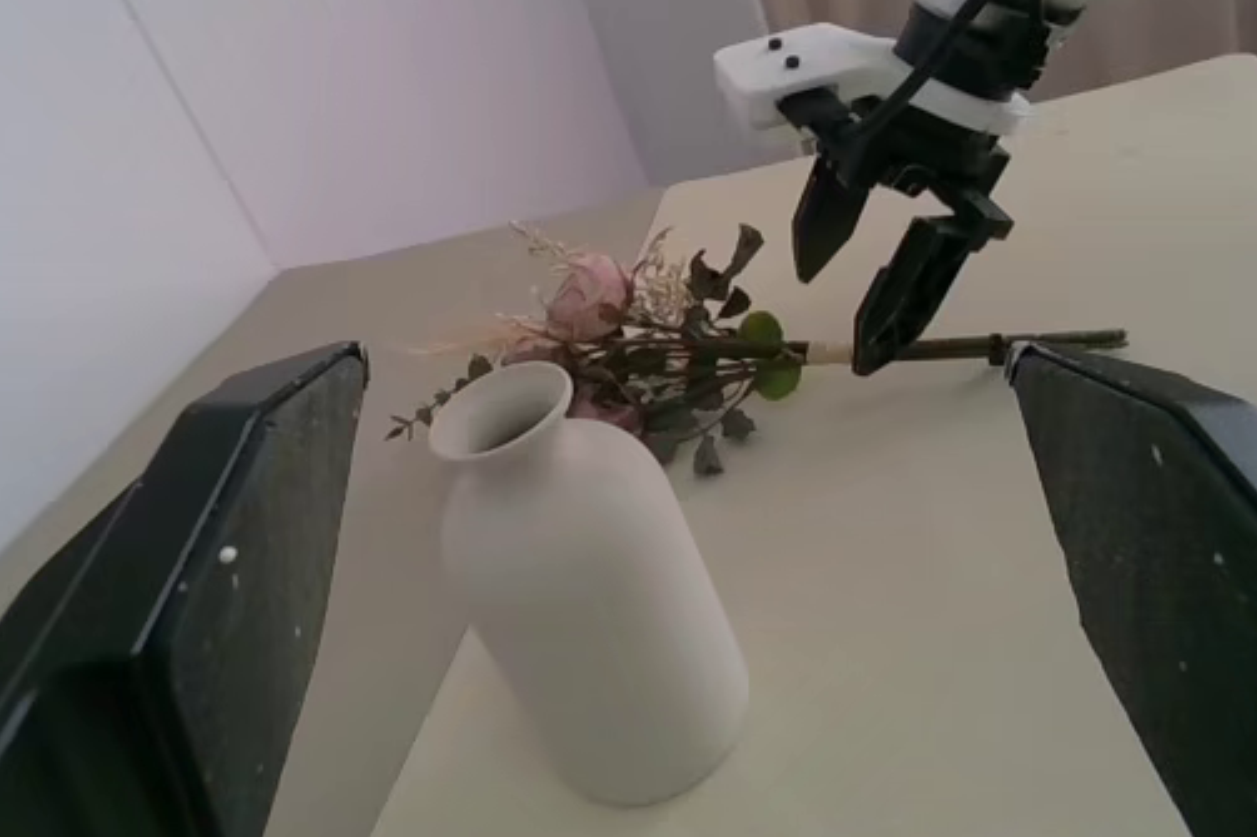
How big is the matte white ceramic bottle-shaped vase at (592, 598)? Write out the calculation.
Actual size ≈ 15.8 cm
Endpoints: (486, 375), (683, 790)
Size in pixels = √((683 − 486)² + (790 − 375)²) = 459 px
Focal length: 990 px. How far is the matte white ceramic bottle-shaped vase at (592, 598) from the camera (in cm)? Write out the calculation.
Depth = focal length × actual size ÷ size in pixels = 990 × 15.8 ÷ 459 = 34.1 cm
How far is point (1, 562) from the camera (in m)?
0.656
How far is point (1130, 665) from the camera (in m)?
0.083
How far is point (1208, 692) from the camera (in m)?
0.072
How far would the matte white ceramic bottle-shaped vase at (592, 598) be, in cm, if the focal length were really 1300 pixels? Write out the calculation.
Depth = focal length × actual size ÷ size in pixels = 1300 × 15.8 ÷ 459 = 44.7 cm
